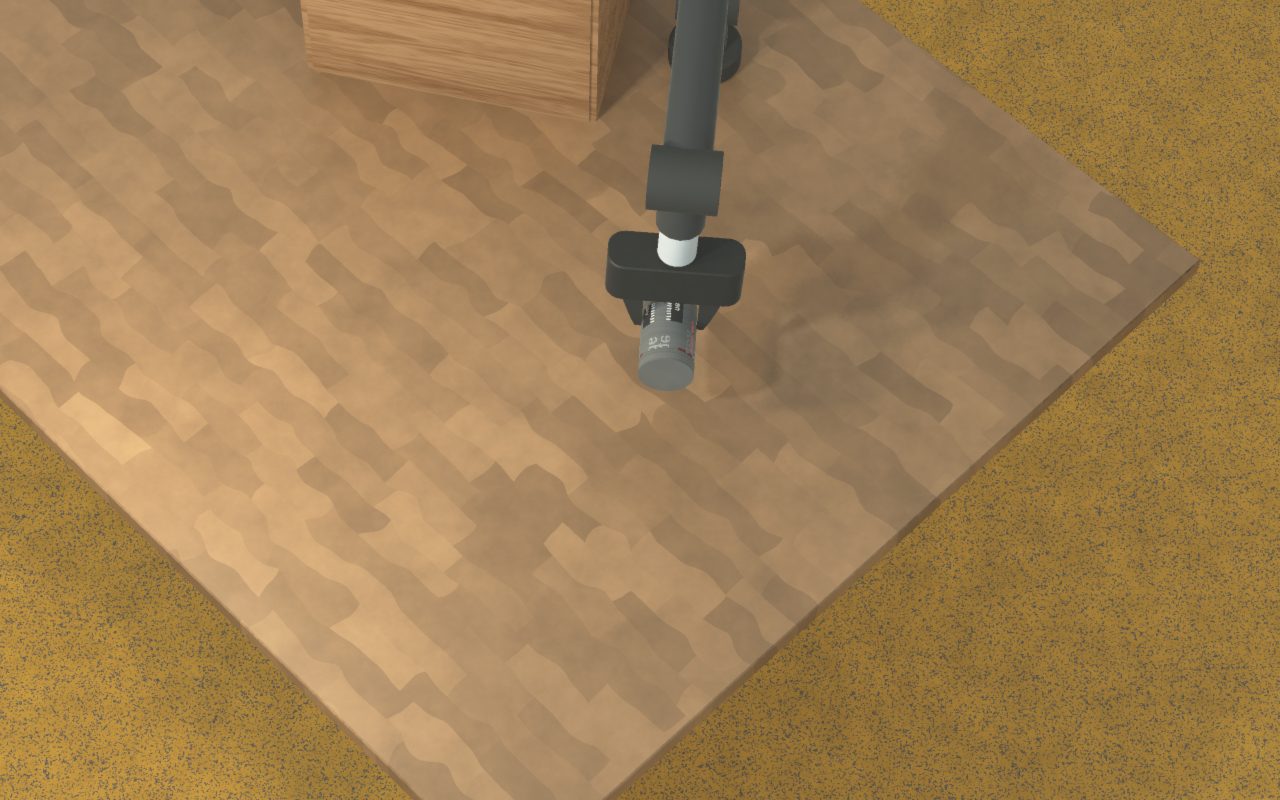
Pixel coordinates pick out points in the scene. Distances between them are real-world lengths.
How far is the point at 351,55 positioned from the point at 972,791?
1.375 metres

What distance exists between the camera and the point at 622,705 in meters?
3.131

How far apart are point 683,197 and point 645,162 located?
0.525m

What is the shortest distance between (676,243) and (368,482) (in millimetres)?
473

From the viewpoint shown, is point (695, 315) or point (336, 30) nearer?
point (695, 315)

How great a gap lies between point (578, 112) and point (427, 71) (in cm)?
19.3

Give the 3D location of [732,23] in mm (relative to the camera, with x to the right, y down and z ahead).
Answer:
(113, -459, 3494)

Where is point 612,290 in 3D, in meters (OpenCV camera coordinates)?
(-0.030, -0.121, 3.161)

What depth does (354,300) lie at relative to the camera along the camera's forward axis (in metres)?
3.402

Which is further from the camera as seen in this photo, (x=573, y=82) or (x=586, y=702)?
(x=573, y=82)

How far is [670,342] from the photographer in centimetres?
320.0

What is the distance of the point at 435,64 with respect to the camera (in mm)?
3520

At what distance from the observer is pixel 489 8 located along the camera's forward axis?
11.175 feet

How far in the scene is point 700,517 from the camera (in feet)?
10.689

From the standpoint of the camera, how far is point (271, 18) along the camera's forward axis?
11.895 ft

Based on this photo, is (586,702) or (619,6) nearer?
(586,702)

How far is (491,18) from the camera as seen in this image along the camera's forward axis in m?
3.421
